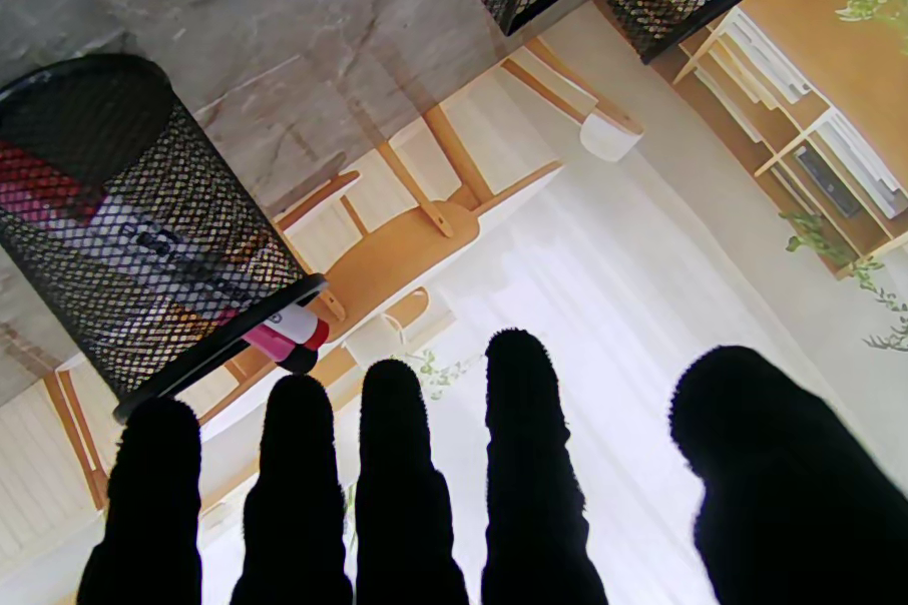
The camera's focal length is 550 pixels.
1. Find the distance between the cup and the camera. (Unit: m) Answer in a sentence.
As far as I can tell, the cup is 0.179 meters from the camera.
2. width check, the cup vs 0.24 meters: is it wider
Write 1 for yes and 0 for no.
0
